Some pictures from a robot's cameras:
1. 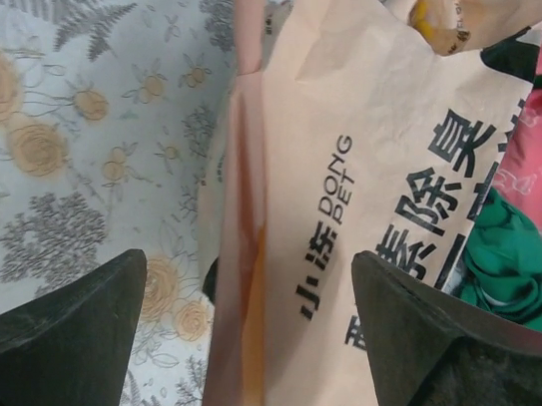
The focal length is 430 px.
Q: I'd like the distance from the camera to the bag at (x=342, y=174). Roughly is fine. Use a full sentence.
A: Looking through the camera, the bag at (x=342, y=174) is about 0.16 metres away.
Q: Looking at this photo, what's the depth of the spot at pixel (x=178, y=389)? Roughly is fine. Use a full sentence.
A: The z-distance from the camera to the spot at pixel (x=178, y=389) is 0.28 metres.
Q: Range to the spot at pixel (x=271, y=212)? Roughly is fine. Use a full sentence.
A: The spot at pixel (x=271, y=212) lies at roughly 0.14 metres from the camera.
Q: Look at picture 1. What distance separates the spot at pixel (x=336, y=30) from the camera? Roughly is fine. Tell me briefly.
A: The depth of the spot at pixel (x=336, y=30) is 0.16 metres.
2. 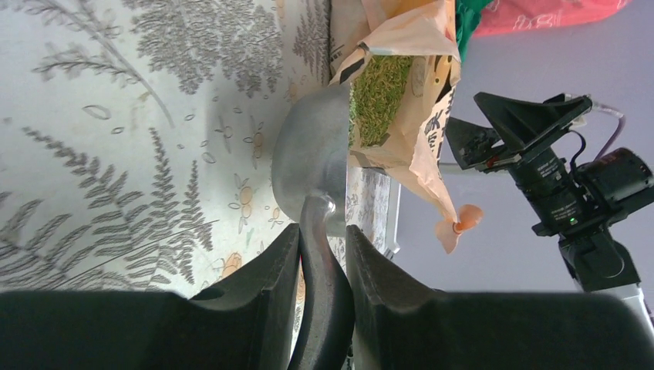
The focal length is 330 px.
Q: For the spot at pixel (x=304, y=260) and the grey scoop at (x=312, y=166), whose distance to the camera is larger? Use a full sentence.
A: In terms of distance to the camera, between the spot at pixel (x=304, y=260) and the grey scoop at (x=312, y=166) the larger belongs to the grey scoop at (x=312, y=166).
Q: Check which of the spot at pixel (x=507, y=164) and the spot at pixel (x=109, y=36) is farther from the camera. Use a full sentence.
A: Comparing the spot at pixel (x=109, y=36) and the spot at pixel (x=507, y=164), the more distant object is the spot at pixel (x=507, y=164).
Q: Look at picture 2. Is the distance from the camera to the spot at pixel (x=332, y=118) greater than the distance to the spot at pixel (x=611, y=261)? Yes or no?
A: No.
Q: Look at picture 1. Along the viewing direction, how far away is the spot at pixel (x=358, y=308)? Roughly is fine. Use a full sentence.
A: The distance between the lens and the spot at pixel (x=358, y=308) is 0.14 metres.
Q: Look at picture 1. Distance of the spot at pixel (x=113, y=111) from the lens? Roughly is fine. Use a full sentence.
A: Along the camera's viewing axis, the spot at pixel (x=113, y=111) is 0.25 metres out.
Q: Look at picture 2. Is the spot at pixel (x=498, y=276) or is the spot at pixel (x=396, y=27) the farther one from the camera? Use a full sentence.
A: Of the spot at pixel (x=498, y=276) and the spot at pixel (x=396, y=27), the more remote from the camera is the spot at pixel (x=498, y=276).
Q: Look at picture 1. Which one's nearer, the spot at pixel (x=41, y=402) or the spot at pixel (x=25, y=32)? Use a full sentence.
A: For the spot at pixel (x=41, y=402) versus the spot at pixel (x=25, y=32), closer to the camera is the spot at pixel (x=41, y=402).
